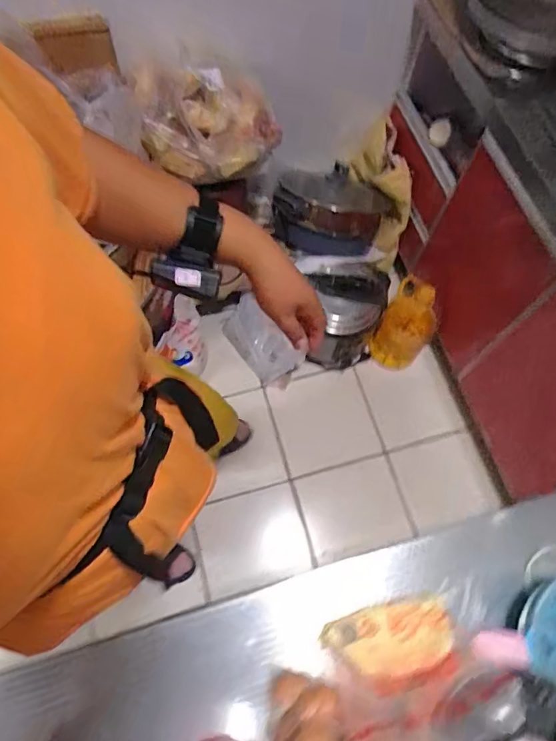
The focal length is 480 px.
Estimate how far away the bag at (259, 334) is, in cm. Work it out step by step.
Edges: (231, 310), (290, 375)
True span ≈ 27.2 cm
Span in pixels = √((290 − 231)² + (375 − 310)²) = 88 px
Distance = focal length × true span ÷ span in pixels = 480 × 27.2 ÷ 88 = 148.4 cm
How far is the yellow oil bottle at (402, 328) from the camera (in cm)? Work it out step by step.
Edges: (428, 283), (385, 368)
True span ≈ 28.0 cm
Span in pixels = √((428 − 385)² + (368 − 283)²) = 95 px
Distance = focal length × true span ÷ span in pixels = 480 × 28.0 ÷ 95 = 141.5 cm
